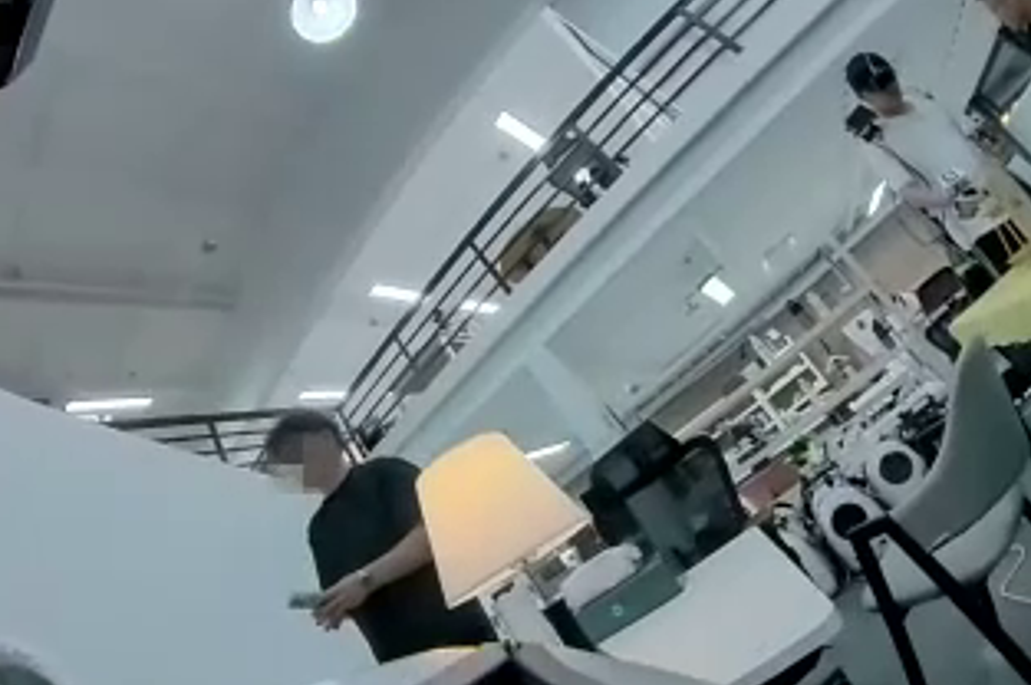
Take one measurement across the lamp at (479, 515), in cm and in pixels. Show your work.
Actual size ≈ 16.2 cm
Opposite edges: (433, 550), (539, 472)
Size in pixels = sqrt((539 - 433)^2 + (550 - 472)^2) = 132 px
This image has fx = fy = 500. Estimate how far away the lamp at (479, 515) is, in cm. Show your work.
Distance = focal length * actual size / size in pixels = 500 * 16.2 / 132 = 61.4 cm
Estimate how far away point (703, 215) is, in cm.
343.7
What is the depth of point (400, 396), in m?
5.15
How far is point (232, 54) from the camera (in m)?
3.13
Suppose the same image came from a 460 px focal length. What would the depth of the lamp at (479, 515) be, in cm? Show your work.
Distance = focal length * actual size / size in pixels = 460 * 16.2 / 132 = 56.5 cm
